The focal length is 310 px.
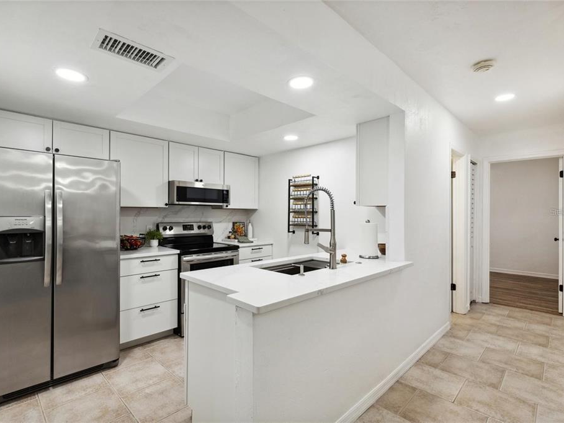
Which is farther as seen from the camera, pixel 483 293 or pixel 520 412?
pixel 483 293

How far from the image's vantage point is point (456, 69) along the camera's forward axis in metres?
2.41

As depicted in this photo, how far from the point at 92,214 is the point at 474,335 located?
12.5 ft

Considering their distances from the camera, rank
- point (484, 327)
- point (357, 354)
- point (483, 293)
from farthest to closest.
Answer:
1. point (483, 293)
2. point (484, 327)
3. point (357, 354)

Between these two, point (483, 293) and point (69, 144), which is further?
point (483, 293)

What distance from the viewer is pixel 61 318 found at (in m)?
2.25

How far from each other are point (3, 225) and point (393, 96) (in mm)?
2888

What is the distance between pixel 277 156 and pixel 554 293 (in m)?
4.73

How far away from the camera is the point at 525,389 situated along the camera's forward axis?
231 cm

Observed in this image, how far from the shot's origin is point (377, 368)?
216 cm

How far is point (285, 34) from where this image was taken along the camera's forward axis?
61.2 inches

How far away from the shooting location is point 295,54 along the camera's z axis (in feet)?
5.72

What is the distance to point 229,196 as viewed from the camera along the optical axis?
421 centimetres

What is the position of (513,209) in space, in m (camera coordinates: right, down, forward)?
(4.54, -0.04, 6.25)

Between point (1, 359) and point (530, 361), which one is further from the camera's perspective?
point (530, 361)

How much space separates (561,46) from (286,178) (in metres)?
2.85

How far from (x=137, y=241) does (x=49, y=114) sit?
1.38m

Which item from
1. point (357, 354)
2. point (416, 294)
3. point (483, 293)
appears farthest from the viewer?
point (483, 293)

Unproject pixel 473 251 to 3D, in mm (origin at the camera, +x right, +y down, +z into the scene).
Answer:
(2632, 552, 4365)

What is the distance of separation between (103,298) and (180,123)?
1822 mm

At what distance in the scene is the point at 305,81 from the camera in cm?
206

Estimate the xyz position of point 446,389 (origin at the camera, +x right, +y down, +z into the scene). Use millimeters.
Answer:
(1185, 1289, 2277)

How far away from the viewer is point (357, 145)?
114 inches
